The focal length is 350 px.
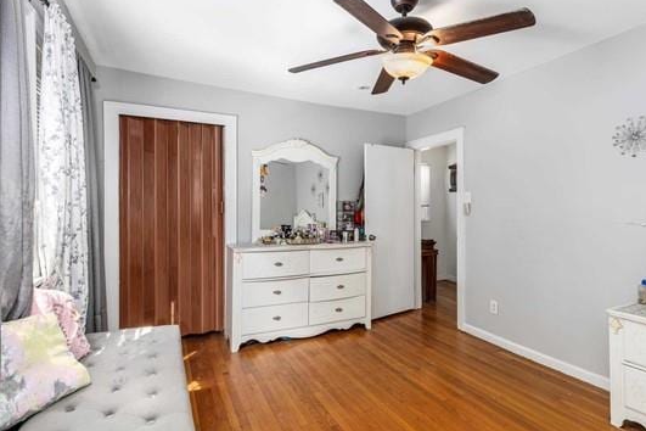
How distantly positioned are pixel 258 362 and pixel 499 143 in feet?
9.24

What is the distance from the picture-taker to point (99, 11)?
7.26ft

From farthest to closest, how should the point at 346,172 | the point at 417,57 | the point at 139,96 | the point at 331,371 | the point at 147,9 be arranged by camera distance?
the point at 346,172 > the point at 139,96 > the point at 331,371 > the point at 147,9 > the point at 417,57

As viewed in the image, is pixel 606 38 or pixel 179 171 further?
pixel 179 171

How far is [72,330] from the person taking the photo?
1793 mm

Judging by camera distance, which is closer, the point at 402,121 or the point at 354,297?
the point at 354,297

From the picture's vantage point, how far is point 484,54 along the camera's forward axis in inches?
101

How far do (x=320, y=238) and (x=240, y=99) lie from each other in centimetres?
164

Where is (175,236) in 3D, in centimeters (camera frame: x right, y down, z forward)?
(-137, 20, 344)

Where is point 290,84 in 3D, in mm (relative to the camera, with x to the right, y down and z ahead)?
(-302, -1249, 3349)

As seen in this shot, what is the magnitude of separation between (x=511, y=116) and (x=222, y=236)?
293 centimetres

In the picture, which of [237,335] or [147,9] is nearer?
[147,9]

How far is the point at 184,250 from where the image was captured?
347 centimetres

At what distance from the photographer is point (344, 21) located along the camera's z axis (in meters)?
2.16

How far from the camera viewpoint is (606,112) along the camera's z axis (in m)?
2.27

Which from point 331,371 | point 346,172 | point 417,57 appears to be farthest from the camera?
point 346,172

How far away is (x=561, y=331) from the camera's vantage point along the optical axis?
2.59 meters

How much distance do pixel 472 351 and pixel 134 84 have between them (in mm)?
3780

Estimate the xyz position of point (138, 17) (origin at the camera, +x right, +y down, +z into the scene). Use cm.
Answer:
(-115, -124, 226)

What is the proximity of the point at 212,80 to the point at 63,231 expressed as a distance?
1.90 metres

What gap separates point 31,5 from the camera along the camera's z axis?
5.78 ft

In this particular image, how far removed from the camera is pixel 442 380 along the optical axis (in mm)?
2516

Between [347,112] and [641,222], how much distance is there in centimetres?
293
